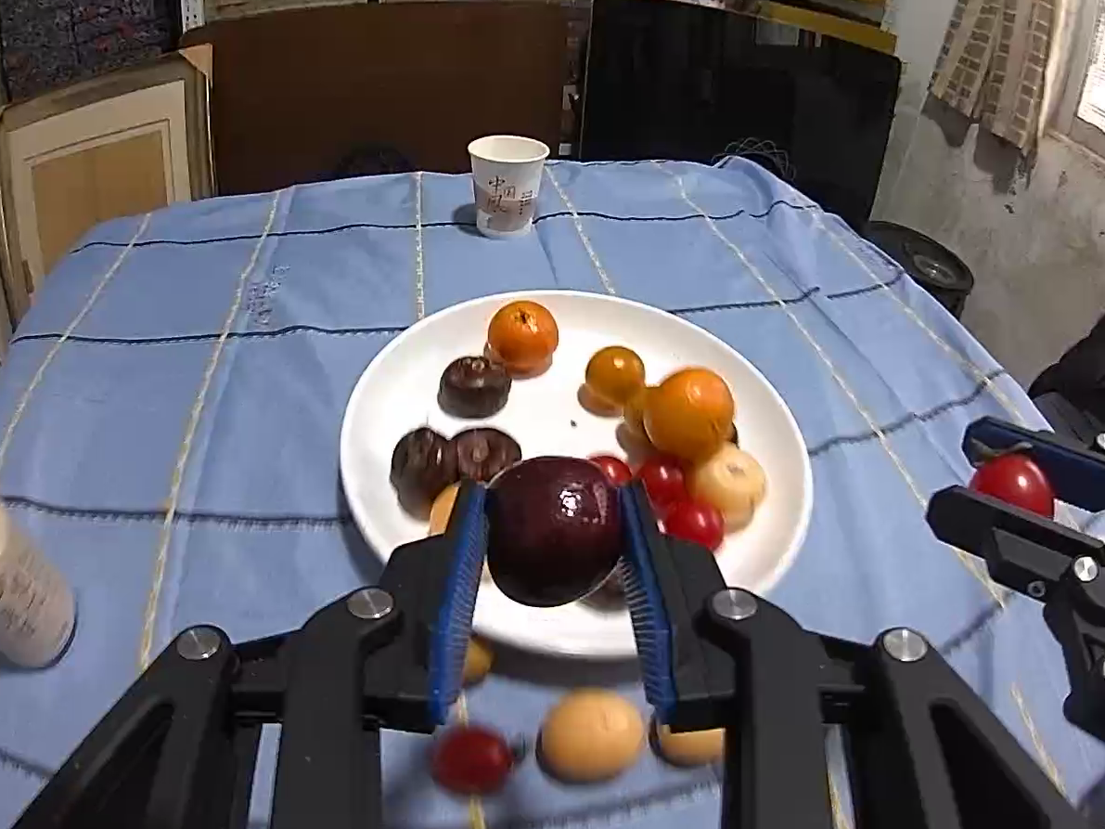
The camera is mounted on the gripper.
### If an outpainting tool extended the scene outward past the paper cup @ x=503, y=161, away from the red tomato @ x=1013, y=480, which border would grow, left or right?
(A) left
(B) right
A

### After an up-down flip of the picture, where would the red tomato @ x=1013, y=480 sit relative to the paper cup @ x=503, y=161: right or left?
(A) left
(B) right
B

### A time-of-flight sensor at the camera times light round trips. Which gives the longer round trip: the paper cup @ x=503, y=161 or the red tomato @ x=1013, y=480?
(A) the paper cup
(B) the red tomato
A

